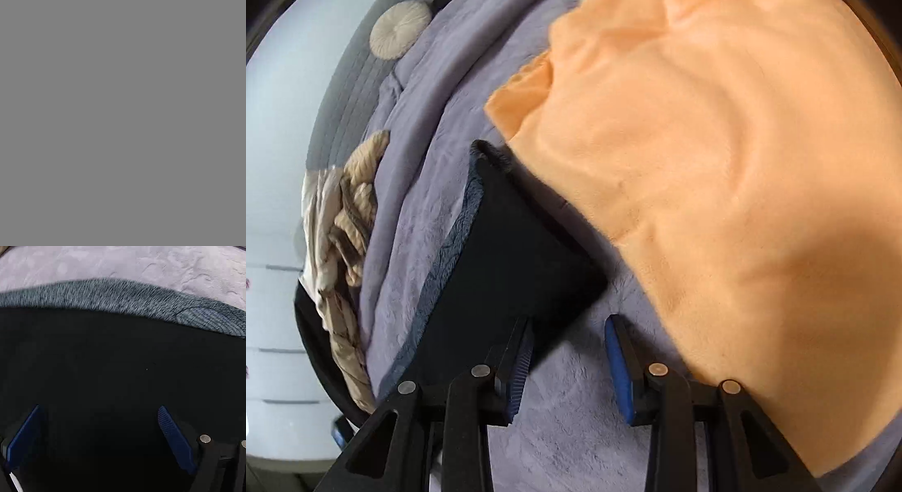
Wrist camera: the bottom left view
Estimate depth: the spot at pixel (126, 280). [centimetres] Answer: About 15.0 centimetres from the camera.
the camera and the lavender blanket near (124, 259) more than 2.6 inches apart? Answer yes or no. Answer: yes
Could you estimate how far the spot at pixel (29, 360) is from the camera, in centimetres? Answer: 12.8 centimetres.
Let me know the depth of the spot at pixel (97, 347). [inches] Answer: I'd estimate 5.1 inches.
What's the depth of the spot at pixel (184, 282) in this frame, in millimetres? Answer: About 148 millimetres from the camera.
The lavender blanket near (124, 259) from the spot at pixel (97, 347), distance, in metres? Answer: Somewhere around 0.118 metres.
